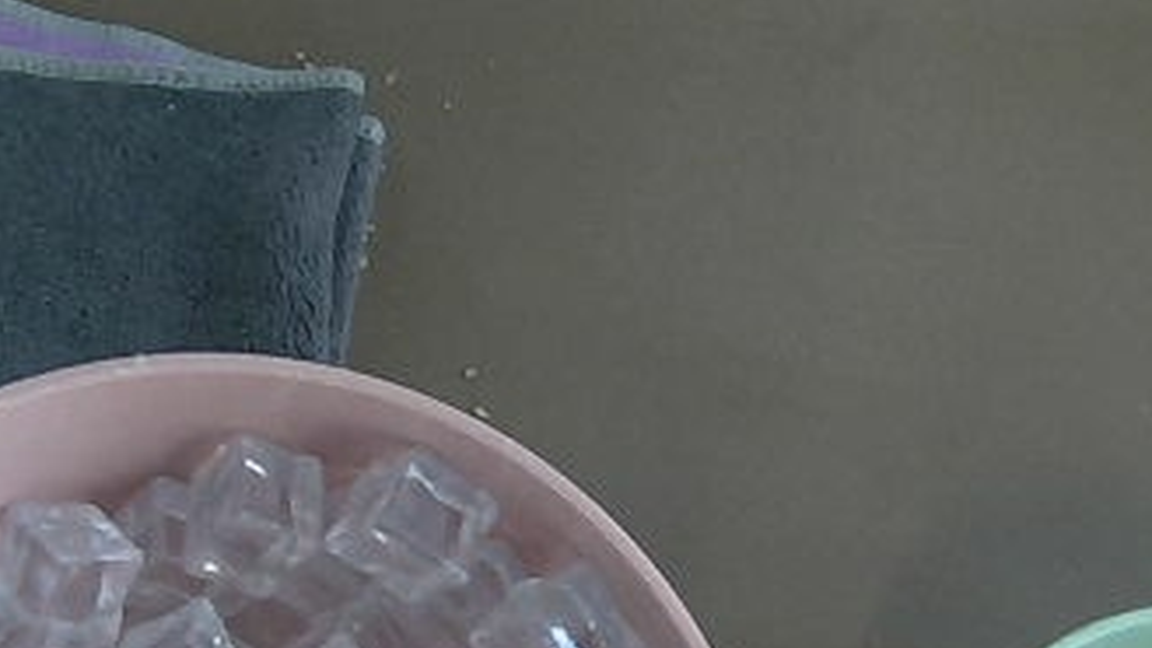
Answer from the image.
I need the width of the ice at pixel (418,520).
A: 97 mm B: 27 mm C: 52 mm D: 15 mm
B
